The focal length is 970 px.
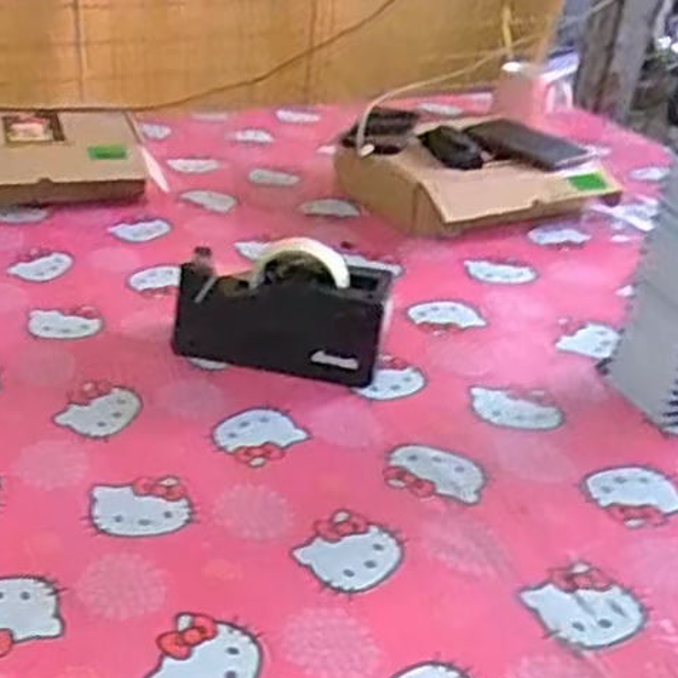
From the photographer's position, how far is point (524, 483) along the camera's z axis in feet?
2.704

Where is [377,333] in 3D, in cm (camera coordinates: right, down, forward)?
(3.4, -0.3, 92.0)

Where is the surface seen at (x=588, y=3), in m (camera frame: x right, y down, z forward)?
(0.434, -0.589, 1.900)

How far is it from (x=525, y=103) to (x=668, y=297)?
0.859m

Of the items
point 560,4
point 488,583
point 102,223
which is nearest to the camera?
point 488,583

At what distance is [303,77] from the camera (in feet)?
6.020

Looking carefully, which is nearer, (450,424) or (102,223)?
(450,424)

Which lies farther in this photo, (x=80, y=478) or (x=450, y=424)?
(x=450, y=424)

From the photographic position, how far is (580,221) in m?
1.370

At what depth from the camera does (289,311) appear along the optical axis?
92.4cm

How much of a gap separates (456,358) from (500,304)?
0.152 metres

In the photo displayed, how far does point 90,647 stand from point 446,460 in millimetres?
356

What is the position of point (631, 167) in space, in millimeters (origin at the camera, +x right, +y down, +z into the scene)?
(426, -246, 1558)

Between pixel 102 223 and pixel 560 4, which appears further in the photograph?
pixel 560 4

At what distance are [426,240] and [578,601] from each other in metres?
0.624

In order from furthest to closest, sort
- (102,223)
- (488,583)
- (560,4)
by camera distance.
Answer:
(560,4)
(102,223)
(488,583)

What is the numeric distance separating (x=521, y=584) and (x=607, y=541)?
9.2 centimetres

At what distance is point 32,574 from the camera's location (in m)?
0.660

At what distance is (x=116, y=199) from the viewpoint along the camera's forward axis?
1278mm

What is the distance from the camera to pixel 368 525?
29.62 inches

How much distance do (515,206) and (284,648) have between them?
0.818 m

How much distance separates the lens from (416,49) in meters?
1.852

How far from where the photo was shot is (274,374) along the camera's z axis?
930 millimetres
